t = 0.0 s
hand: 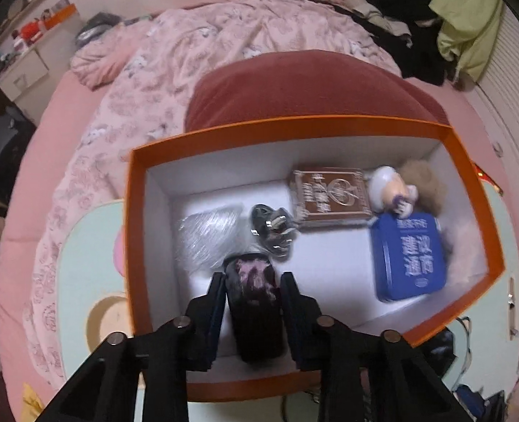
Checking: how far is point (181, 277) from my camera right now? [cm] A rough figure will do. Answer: 15cm.
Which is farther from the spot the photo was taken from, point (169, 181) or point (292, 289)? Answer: Point (169, 181).
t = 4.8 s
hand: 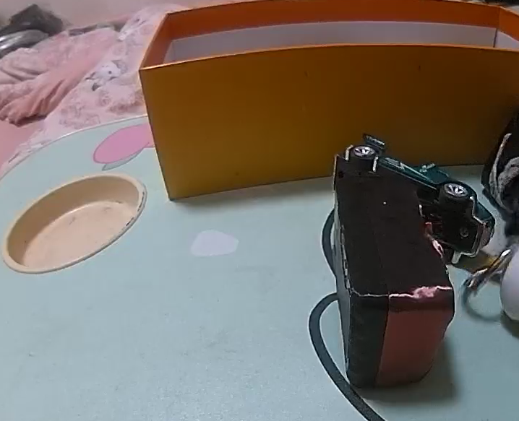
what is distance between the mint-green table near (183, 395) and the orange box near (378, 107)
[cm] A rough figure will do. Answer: 15cm.
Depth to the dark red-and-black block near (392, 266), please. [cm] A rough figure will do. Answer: 11cm.
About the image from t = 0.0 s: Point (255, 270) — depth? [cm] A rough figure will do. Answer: 11cm.
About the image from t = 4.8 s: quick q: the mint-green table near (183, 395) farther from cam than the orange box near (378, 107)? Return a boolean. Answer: False
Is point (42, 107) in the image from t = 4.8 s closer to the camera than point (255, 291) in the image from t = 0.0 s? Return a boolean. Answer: False
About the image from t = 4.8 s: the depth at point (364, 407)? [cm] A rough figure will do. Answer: 12cm.
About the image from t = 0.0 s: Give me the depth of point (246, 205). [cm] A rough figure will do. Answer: 16cm.
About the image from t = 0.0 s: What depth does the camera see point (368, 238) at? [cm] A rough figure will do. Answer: 16cm.
